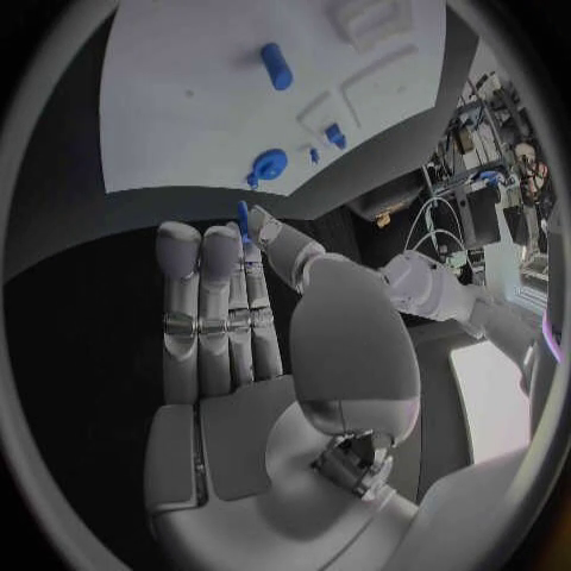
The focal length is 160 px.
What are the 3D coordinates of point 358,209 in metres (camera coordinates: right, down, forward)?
(0.693, -0.531, 1.265)

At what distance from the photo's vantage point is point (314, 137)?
0.220m

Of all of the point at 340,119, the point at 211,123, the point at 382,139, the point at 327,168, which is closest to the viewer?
the point at 211,123

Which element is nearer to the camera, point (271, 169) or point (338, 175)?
point (271, 169)

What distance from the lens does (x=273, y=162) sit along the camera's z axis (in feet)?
0.783

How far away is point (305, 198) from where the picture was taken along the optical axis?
0.494 metres

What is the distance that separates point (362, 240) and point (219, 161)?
2888 mm

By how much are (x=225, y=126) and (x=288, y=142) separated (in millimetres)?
108

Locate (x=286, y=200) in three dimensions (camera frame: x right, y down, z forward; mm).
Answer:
(17, -204, 460)

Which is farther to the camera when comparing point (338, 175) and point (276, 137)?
point (338, 175)

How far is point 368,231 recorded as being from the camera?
246.3cm

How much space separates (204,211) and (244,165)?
14.1 cm

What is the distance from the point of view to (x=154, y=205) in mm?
215

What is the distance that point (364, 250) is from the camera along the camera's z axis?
2.607 metres

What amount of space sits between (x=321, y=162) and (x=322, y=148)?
54 mm

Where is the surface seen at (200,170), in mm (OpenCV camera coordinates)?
(-122, -139, 203)

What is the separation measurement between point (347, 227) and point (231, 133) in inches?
92.16

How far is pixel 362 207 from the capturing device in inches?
49.10

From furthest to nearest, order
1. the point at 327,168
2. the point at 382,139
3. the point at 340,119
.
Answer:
the point at 327,168, the point at 382,139, the point at 340,119

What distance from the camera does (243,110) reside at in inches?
5.48

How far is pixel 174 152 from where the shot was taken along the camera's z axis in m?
0.149

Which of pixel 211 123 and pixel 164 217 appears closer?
pixel 211 123

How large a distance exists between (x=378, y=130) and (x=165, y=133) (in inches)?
13.84
